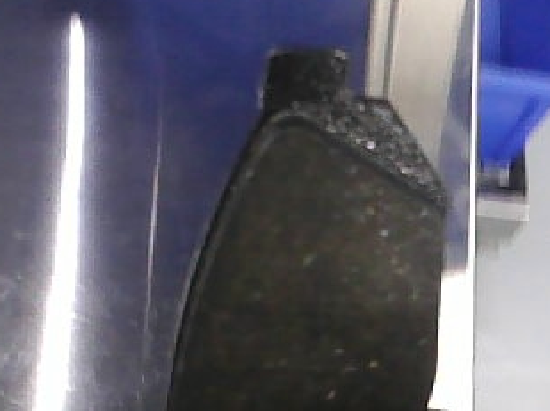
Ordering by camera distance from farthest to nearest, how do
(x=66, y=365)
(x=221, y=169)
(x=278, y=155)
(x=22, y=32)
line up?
(x=22, y=32) > (x=221, y=169) > (x=66, y=365) > (x=278, y=155)

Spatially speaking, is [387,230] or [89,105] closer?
[387,230]

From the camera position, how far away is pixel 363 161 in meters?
0.11

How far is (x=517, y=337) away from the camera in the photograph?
1.18 metres

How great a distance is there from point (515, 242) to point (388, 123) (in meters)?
1.17

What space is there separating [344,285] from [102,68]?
0.32m

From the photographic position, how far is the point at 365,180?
0.11 metres

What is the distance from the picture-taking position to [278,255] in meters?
0.11

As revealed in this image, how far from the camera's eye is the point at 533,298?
47.65 inches

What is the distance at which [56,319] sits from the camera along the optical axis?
1.155 feet

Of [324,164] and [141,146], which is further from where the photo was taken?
[141,146]

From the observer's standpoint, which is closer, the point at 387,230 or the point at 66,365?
the point at 387,230

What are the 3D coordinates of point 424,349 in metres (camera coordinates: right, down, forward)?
(0.020, 0.019, 0.115)

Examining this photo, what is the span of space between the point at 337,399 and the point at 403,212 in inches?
1.04

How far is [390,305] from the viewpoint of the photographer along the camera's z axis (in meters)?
0.11

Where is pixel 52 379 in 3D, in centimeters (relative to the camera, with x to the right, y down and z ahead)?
(-8.6, 6.8, 33.9)

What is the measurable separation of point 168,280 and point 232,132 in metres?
0.08

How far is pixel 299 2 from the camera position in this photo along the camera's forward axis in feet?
1.41

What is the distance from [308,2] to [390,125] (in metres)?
0.32

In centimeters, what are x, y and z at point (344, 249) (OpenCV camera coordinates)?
(0.9, 0.6, 11.2)

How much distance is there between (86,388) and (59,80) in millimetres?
150

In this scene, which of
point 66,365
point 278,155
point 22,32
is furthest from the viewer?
point 22,32

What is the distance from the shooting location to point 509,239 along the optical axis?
1247 millimetres
